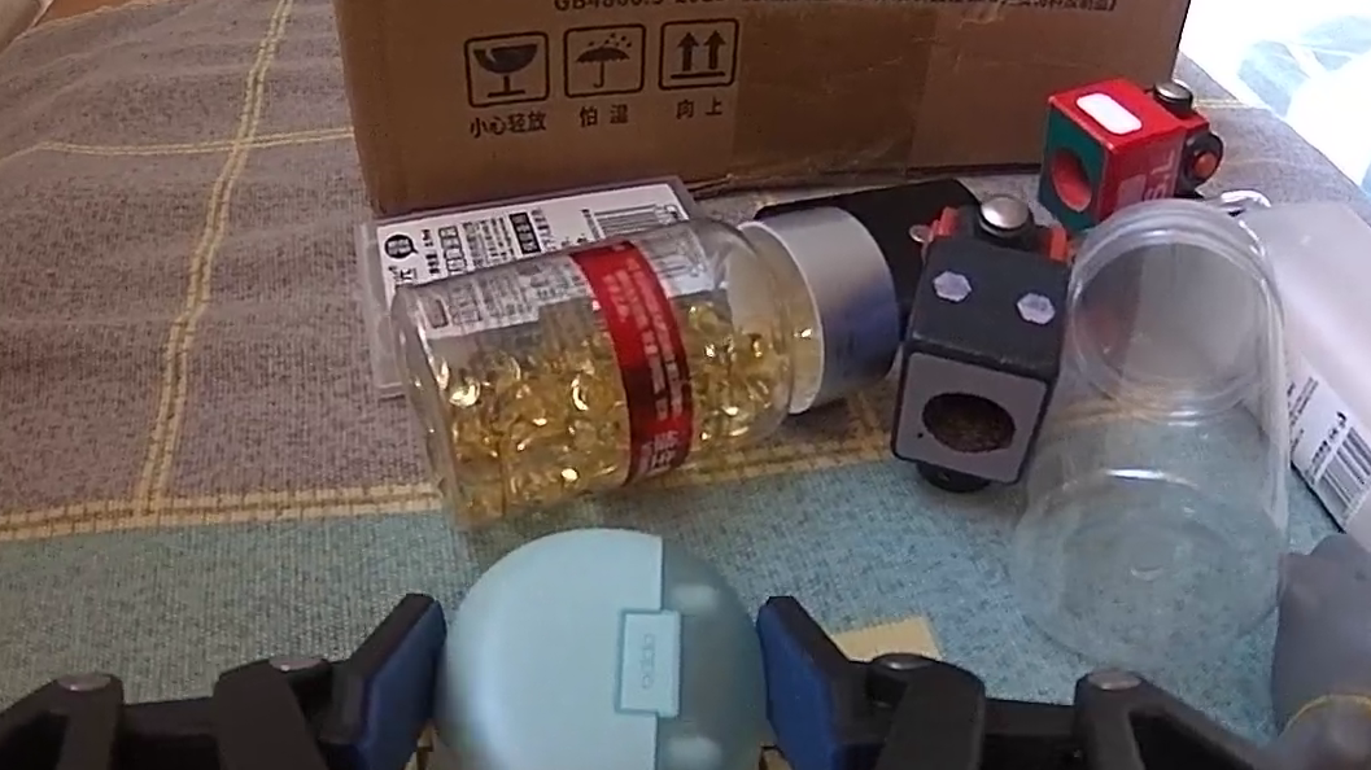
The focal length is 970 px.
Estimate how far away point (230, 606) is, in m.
0.170
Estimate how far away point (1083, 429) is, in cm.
15.9
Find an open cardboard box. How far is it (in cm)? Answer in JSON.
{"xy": [745, 38], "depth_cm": 23.2}
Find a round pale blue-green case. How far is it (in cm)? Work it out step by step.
Pixel: (563, 712)
Edge pixels: (437, 703), (764, 703)
Size in the image = 764 - 437 = 327 px
Actual size ~ 4.4 cm
Depth = focal length * actual size / size in the image = 970 * 4.4 / 327 = 13.1 cm
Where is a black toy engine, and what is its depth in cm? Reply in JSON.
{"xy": [978, 349], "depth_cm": 15.5}
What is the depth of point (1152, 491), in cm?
14.1
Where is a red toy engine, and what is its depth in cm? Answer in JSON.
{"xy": [1121, 154], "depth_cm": 21.2}
